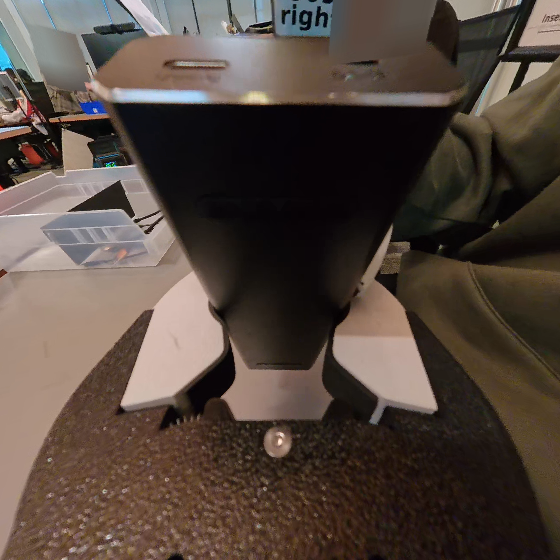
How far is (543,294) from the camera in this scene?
0.547 feet

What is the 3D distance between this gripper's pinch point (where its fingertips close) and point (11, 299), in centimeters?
44.2

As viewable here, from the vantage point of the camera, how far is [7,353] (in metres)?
0.27

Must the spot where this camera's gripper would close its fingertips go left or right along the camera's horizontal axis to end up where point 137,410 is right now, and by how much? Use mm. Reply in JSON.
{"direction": "left", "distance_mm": 35}

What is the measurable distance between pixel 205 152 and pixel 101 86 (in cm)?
1.5

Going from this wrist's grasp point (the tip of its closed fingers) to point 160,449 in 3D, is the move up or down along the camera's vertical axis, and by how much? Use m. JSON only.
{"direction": "down", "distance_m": 0.045}

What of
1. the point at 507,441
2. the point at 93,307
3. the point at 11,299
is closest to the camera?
the point at 507,441

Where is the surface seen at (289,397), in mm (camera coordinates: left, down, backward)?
(-9, 105, -209)

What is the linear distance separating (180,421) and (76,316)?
0.34 meters

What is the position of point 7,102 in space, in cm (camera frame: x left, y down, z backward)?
(393.7, -256.1, -339.0)

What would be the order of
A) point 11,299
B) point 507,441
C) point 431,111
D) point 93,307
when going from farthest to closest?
point 11,299
point 93,307
point 507,441
point 431,111

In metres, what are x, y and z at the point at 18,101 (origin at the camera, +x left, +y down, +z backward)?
(3.664, -2.496, -3.289)

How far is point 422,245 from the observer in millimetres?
416

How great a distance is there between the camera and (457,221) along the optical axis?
0.965 feet

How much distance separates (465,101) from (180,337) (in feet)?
4.52

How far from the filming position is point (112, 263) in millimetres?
375

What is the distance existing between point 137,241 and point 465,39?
1.60 meters

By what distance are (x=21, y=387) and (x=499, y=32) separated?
5.443 ft

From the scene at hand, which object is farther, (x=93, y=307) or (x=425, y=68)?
(x=93, y=307)

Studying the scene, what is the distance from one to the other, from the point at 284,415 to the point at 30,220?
406 millimetres

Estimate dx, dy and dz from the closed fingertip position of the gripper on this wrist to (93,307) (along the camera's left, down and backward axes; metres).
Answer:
(0.251, 0.047, -0.174)

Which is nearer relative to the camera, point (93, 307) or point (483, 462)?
point (483, 462)

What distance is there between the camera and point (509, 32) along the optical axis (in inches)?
23.50

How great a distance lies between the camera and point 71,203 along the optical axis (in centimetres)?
50.4

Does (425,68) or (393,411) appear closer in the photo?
(425,68)

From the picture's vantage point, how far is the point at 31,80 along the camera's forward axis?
2653mm

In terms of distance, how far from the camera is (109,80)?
3.2cm
